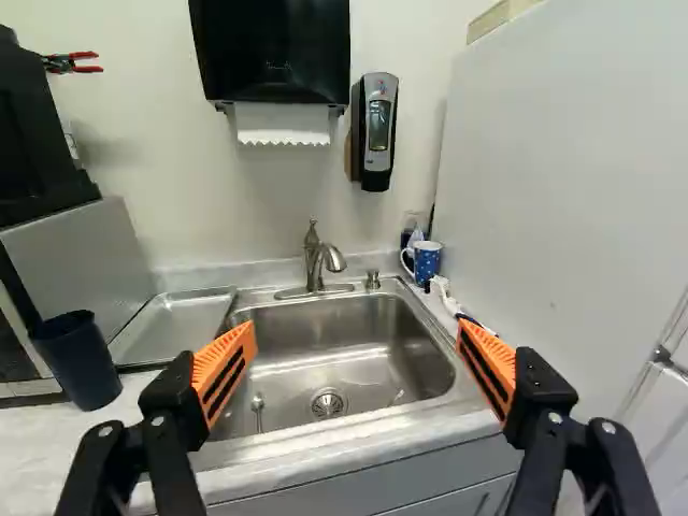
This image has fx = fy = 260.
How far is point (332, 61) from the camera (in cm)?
48.6
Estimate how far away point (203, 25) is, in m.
0.426
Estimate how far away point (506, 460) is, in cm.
48.5
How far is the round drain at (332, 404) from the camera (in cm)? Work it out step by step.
True span ≈ 8.8 cm
Edges: (311, 404), (344, 404)
Apparent span = 344 − 311 = 33 px
Depth = focal length × true span ÷ apparent span = 260 × 8.8 ÷ 33 = 69.3 cm
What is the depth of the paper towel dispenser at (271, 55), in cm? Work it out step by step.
True span ≈ 27.8 cm
Edges: (197, 55), (349, 55)
Apparent span = 349 − 197 = 152 px
Depth = focal length × true span ÷ apparent span = 260 × 27.8 ÷ 152 = 47.6 cm
